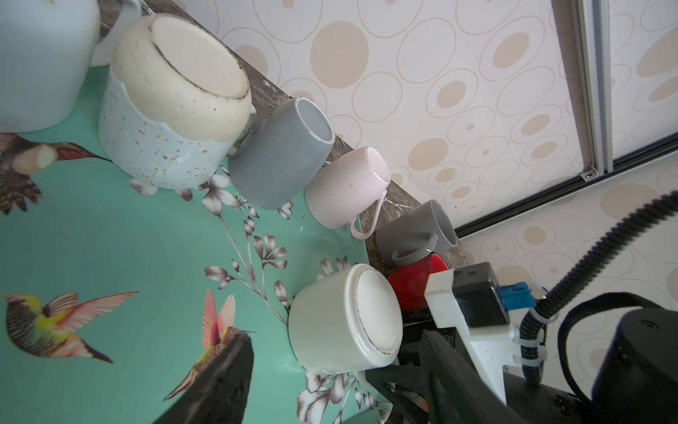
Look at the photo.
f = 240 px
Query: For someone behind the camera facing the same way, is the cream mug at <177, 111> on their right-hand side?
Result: No.
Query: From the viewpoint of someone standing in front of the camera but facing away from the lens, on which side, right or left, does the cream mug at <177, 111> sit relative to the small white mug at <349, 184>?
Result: Left.
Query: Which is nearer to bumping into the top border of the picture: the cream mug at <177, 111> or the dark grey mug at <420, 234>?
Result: The cream mug.
